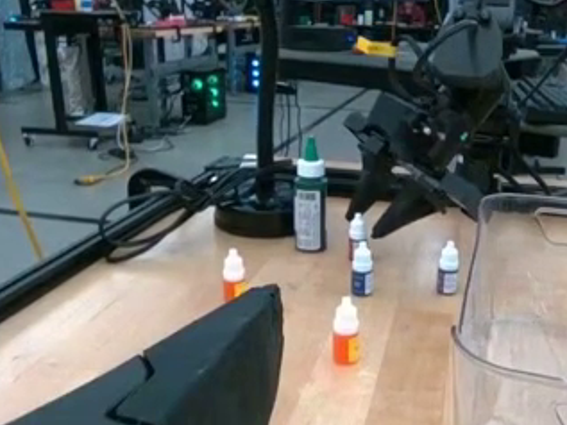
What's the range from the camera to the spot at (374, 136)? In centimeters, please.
Looks like 58.8 centimeters.
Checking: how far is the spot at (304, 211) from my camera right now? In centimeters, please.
Its depth is about 60.6 centimeters.
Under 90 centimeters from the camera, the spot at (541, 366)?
yep
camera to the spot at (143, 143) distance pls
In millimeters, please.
4444 millimeters.
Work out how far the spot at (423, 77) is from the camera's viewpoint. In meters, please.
0.511 meters from the camera.
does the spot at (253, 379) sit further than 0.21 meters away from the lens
nope
